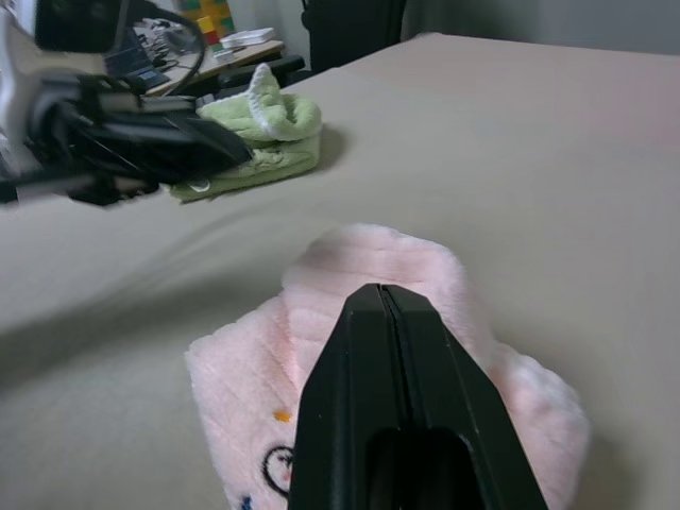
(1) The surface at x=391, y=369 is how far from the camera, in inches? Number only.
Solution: 2.6
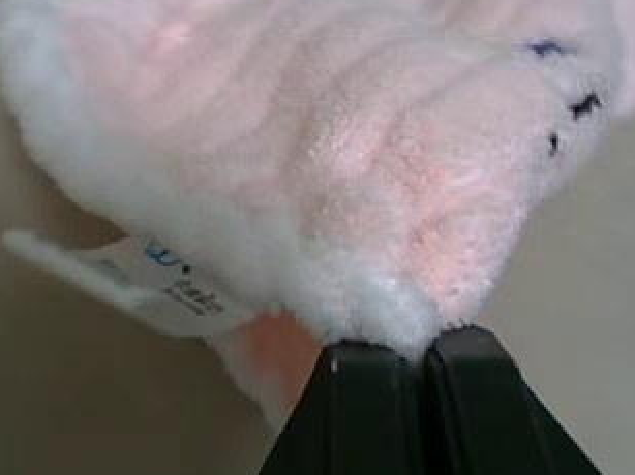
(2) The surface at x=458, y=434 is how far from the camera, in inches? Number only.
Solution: 2.7
